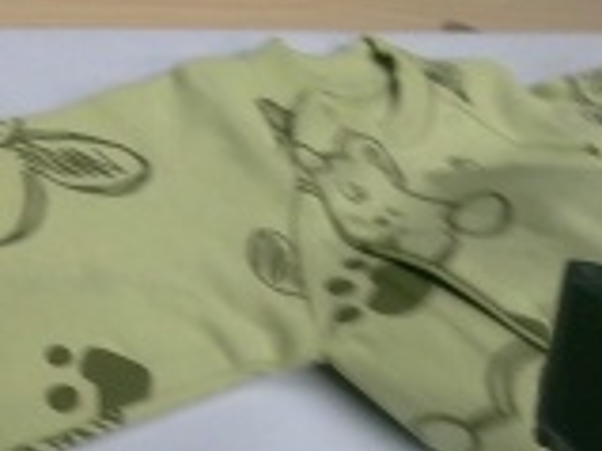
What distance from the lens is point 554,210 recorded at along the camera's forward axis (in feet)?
0.924

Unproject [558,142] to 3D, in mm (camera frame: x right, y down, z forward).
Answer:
(111, -37, 408)

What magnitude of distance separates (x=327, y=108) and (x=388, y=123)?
1.37 inches

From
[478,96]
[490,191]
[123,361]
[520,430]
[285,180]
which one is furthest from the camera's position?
[478,96]

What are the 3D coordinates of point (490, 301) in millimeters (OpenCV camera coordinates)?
(48, 20, 237)

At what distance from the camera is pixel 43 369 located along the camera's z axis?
7.16 inches

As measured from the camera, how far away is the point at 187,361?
0.208 meters

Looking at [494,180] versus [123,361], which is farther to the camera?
[494,180]

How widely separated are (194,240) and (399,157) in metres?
0.116

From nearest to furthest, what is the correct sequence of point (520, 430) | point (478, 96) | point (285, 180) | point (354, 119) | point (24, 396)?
point (24, 396)
point (520, 430)
point (285, 180)
point (354, 119)
point (478, 96)

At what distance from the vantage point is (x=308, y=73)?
342 millimetres

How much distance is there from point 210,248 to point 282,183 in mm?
42

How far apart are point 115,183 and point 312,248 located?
6.2 centimetres

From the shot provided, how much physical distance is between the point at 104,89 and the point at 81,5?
0.088 m

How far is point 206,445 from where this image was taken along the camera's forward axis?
0.650 ft

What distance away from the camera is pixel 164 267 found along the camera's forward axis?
22.6 cm

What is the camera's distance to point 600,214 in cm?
27.9

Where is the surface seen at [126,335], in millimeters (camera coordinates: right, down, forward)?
(-44, 28, 202)

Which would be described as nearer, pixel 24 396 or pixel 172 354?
pixel 24 396

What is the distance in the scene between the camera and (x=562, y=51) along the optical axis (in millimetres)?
520

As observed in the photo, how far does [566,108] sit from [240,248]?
245 mm

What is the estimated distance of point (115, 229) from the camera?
0.745 feet

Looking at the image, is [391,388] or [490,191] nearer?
[391,388]
